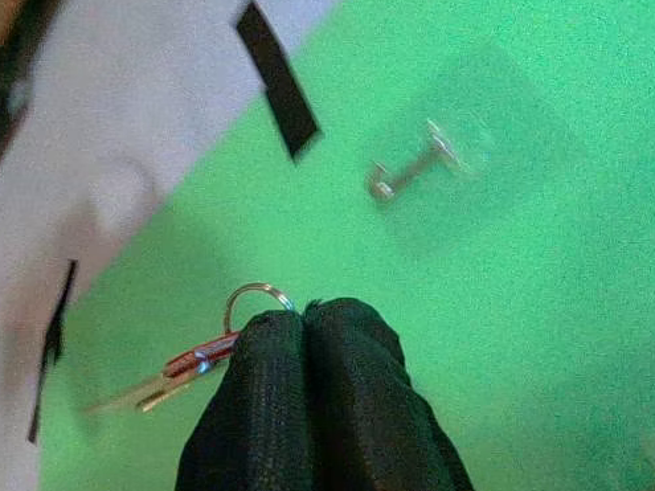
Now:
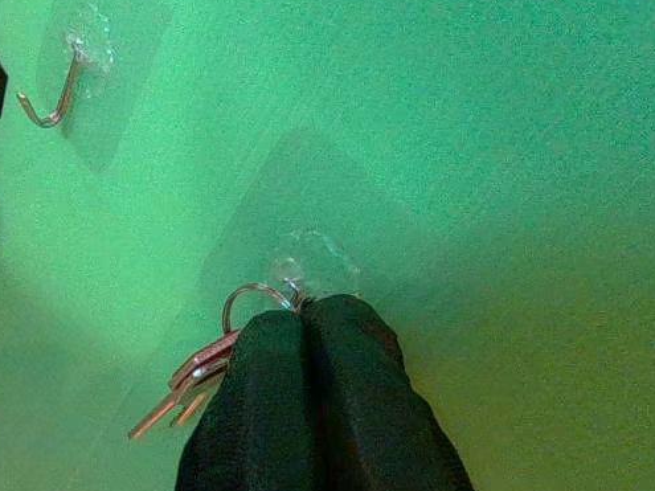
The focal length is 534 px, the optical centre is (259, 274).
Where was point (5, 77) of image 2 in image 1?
[315, 131]
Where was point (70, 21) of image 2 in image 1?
[436, 114]
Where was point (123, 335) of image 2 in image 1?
hidden
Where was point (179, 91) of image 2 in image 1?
[568, 226]
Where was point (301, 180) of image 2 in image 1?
out of view
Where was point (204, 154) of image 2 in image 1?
[582, 295]
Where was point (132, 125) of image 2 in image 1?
[486, 233]
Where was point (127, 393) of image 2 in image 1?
hidden
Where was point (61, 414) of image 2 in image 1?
hidden
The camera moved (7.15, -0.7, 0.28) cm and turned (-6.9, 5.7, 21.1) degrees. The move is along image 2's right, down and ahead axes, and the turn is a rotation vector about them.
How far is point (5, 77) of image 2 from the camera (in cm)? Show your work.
Same point in image 1: (315, 131)
Lens distortion: small
With the camera's turn undone = (315, 131) rotated by (6.9, -5.7, -21.1) degrees = (195, 60)
Disparity in x = 195 - 5 = 190 px
Pixels from centre = 195 - 259 = -64 px
Depth = (focal length * move right - pixels from centre * move ahead) / disparity = (534 * 7.15 - (-64) * 0.28) / 190 = (3818.1 - (-17.92)) / 190 = 3836.02 / 190 = 20.2 cm
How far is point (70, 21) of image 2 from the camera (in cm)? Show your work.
Same point in image 1: (436, 114)
Lens distortion: small
With the camera's turn undone = (436, 114) rotated by (6.9, -5.7, -21.1) degrees = (305, 1)
Disparity in x = 305 - 70 = 235 px
Pixels from centre = 305 - 259 = 46 px
Depth = (focal length * move right - pixels from centre * move ahead) / disparity = (534 * 7.15 - 46 * 0.28) / 235 = (3818.1 - 12.88) / 235 = 3805.22 / 235 = 16.2 cm
